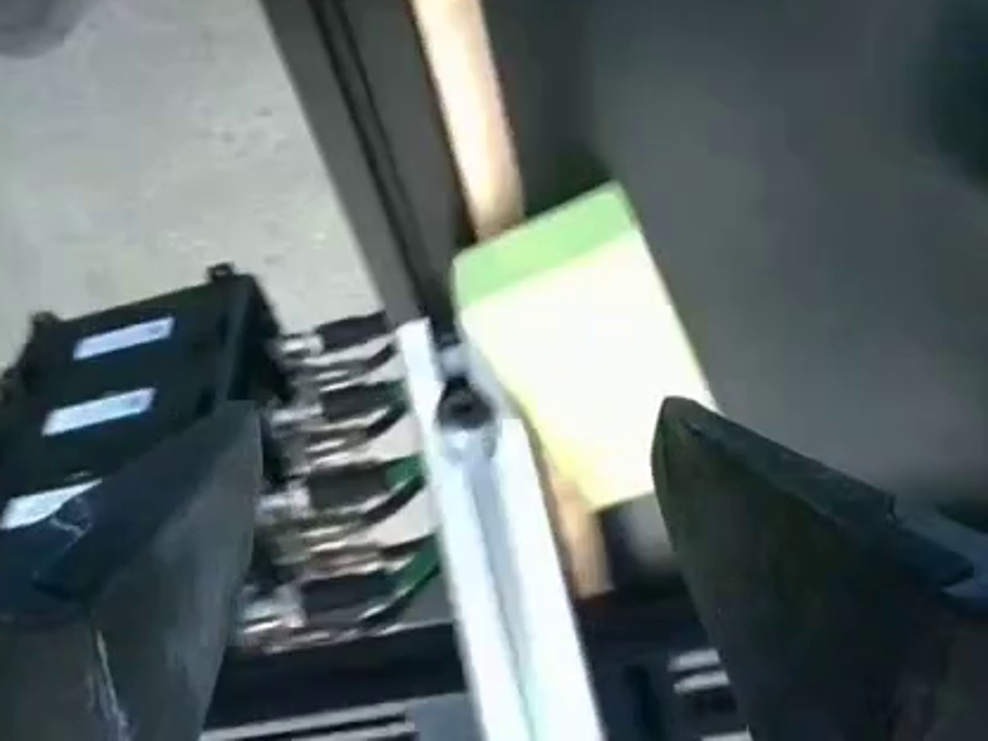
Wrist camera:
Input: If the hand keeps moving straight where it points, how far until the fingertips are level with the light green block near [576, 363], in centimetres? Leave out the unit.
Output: 1.9
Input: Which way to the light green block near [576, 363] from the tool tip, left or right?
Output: right
